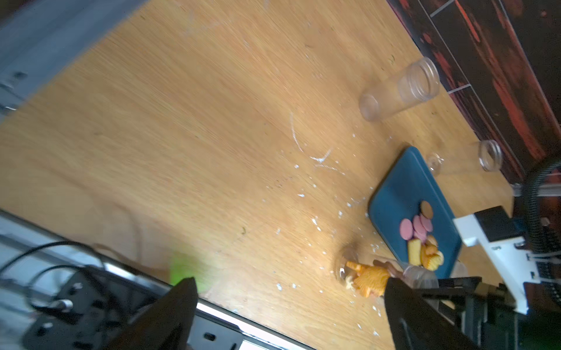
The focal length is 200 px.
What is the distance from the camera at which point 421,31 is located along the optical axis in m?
0.511

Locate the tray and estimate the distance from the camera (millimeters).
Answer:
(398, 194), 437 millimeters

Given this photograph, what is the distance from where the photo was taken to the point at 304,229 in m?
0.328

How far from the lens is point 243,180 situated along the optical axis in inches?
11.38

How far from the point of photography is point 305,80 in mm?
355

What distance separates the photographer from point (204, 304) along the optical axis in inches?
9.92

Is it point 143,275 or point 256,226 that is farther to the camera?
point 256,226

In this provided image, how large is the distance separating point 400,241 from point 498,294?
9.56 inches

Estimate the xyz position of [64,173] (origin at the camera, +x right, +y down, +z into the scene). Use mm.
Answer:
(-233, -4, 205)

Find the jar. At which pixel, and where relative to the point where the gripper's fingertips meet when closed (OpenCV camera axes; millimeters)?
(373, 277), offset (121, 82, 182)

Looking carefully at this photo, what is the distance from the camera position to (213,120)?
0.277 metres

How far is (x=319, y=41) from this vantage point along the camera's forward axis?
1.245ft

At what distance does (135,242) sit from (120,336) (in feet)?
0.688

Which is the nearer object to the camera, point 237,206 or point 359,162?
point 237,206

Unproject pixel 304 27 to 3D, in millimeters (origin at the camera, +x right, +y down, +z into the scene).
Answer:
(31, -261, 366)

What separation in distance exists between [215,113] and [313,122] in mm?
168

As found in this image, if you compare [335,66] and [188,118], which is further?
[335,66]

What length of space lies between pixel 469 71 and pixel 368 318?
639 millimetres

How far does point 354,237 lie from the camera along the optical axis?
373 millimetres
